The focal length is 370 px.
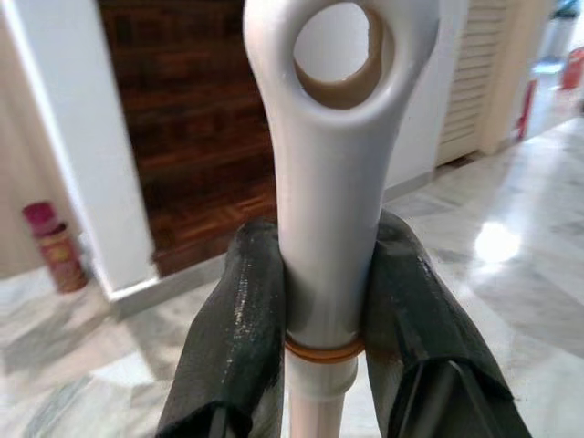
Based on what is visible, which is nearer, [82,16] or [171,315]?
[82,16]

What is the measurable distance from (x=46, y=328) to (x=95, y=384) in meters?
0.291

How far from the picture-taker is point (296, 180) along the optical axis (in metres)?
0.068

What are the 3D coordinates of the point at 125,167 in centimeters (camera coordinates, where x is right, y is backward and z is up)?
(-42.8, -94.1, 12.7)

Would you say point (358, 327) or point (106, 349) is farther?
point (106, 349)

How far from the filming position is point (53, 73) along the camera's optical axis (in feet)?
2.627

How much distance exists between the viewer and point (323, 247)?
0.074 m

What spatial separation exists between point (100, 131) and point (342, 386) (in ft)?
3.057

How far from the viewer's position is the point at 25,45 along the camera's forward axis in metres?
0.771

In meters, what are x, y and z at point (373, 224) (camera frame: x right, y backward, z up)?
(0.016, -0.075, -0.002)

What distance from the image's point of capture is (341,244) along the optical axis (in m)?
0.073

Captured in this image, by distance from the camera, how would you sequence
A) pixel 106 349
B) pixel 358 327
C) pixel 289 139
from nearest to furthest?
pixel 289 139, pixel 358 327, pixel 106 349

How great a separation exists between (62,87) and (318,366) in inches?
37.13

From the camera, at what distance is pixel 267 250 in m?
0.081

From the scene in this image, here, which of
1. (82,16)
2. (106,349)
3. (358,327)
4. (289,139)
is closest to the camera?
(289,139)

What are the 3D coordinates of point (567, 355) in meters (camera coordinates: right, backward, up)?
(0.753, -1.021, -0.381)

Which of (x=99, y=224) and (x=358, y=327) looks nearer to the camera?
(x=358, y=327)

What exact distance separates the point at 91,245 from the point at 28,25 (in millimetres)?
550

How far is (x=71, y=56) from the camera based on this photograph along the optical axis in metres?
0.806

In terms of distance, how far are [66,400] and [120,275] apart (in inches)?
12.97

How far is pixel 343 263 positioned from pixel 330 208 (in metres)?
0.013

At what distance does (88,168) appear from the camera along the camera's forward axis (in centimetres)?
89.4

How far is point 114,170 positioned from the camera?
92.9 centimetres
